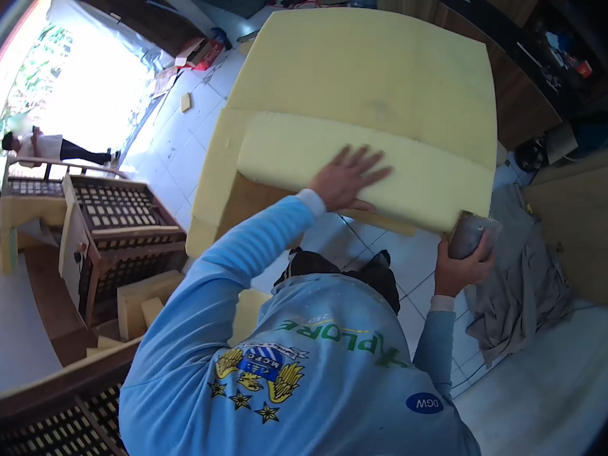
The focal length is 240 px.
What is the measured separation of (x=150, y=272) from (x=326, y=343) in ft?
6.435

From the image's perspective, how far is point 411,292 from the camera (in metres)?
1.300

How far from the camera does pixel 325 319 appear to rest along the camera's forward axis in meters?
0.290

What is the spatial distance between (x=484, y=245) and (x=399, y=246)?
980 mm

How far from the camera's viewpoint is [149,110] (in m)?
1.984

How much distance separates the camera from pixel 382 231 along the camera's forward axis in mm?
1351

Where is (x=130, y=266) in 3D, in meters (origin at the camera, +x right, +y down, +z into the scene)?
(-1.296, 0.278, 1.377)

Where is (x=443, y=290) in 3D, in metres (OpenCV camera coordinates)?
(0.302, 0.131, 0.428)

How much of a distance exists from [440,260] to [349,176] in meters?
0.269

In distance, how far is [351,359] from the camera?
0.221 metres

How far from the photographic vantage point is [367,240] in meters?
1.372

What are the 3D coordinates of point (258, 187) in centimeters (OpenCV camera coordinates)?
(-14.6, -13.2, 74.9)

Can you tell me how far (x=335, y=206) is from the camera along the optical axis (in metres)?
0.482

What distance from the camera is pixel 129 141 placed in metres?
2.083

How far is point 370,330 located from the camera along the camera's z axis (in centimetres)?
28.3
